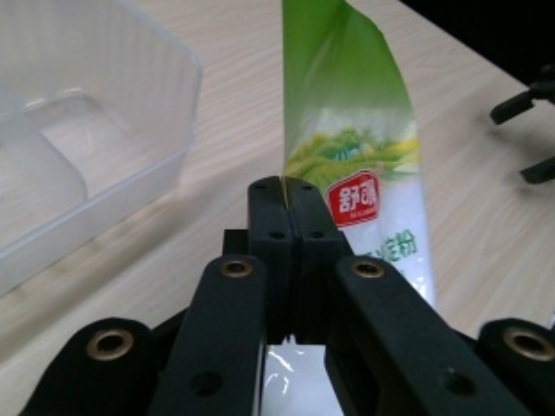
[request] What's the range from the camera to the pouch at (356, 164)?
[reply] Looks like 13.7 centimeters.
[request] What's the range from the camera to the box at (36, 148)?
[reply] Looks like 21.3 centimeters.
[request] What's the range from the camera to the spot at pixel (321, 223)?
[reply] Looks like 9.2 centimeters.
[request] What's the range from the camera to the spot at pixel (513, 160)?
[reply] Looks like 44.1 centimeters.
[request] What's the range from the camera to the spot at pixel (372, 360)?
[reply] Looks like 6.2 centimeters.
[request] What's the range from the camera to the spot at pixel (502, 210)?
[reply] Looks like 38.2 centimeters.
